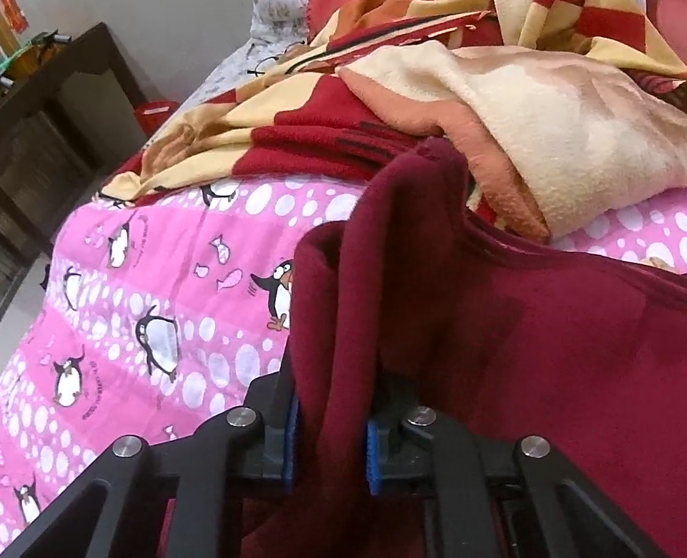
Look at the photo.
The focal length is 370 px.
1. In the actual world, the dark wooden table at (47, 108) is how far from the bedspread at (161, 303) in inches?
88.5
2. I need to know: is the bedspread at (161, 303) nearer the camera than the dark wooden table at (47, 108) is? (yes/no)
Yes.
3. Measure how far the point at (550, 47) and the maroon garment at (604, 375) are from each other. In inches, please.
11.0
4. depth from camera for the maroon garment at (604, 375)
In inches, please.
4.4
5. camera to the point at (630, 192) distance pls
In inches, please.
5.8
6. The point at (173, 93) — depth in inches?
53.3
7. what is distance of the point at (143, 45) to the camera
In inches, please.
45.4
